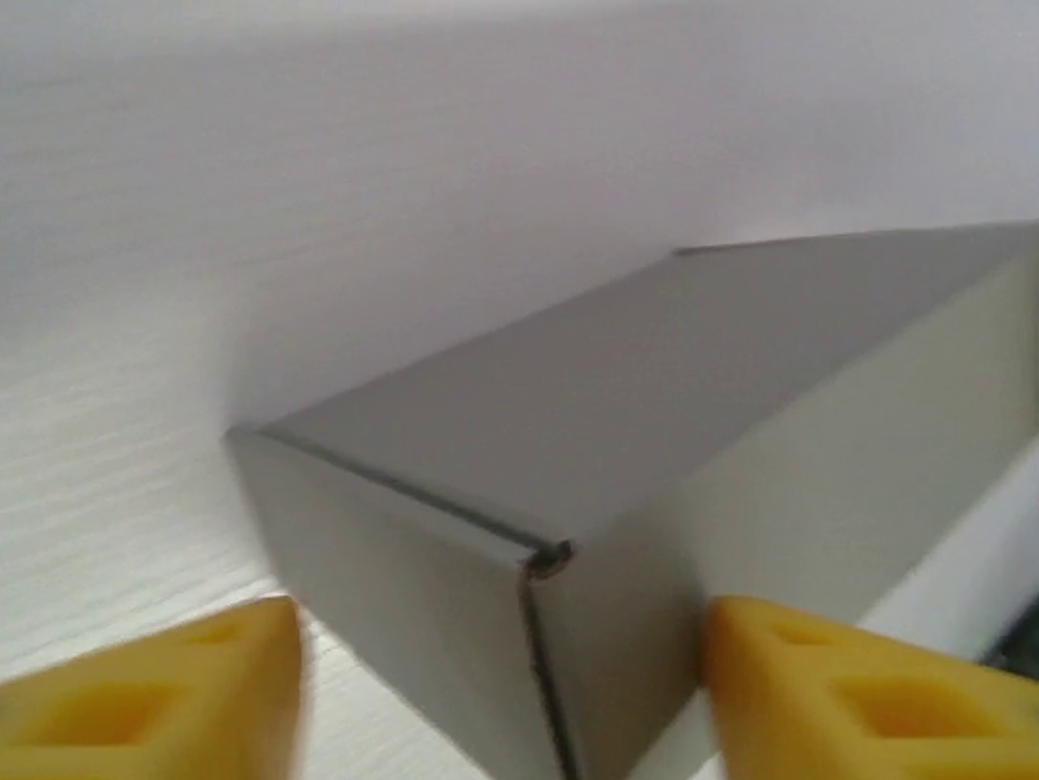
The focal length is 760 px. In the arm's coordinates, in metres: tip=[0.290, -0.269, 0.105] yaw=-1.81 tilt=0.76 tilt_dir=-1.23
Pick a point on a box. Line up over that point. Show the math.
Box: at (511, 517)
Going straight down, the gripper lands at: (493, 638)
Gap right in the picture ≈ -0.002 m
Gap up in the picture ≈ 0.017 m
Picture right, in the arm's axes = (cos(yaw), sin(yaw)) = (cos(-1.81), sin(-1.81)) = (-0.237, -0.972)
Picture up, in the arm's axes = (-sin(yaw), cos(yaw)) = (0.972, -0.237)
Move = gap right × picture right + gap up × picture up = -0.002 × (-0.237, -0.972) + 0.017 × (0.972, -0.237) = (0.017, -0.002) m
New position = tip + move = (0.290, -0.269) + (0.017, -0.002) = (0.307, -0.271) m
Distance to move = √(0.017² + (-0.002)²) = 0.017 m
Already lined up (within 0.02 m)? 0.017 < 0.02, so yes
